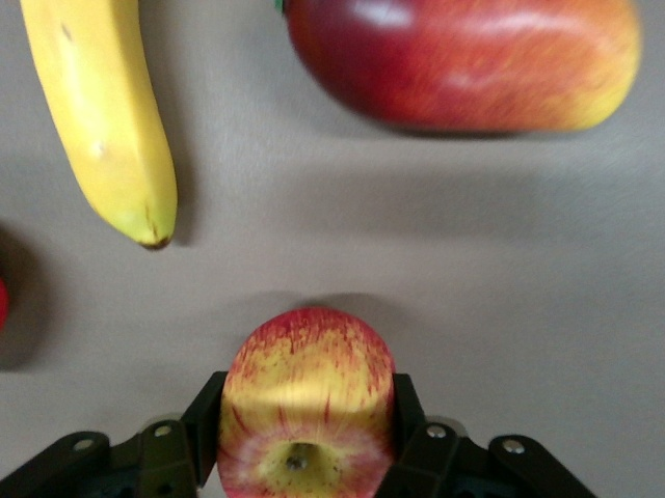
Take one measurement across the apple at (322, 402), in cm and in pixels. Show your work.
Real span ≈ 5.6 cm
Edge pixels: (221, 402), (393, 402)
Span in the image = 393 - 221 = 172 px
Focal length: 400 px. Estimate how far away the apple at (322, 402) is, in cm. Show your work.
Depth = focal length × real span / span in the image = 400 × 5.6 / 172 = 13.0 cm
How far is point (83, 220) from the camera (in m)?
0.189
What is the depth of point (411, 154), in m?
0.177
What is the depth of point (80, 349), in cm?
20.1
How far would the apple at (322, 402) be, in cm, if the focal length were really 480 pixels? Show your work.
Depth = focal length × real span / span in the image = 480 × 5.6 / 172 = 15.6 cm
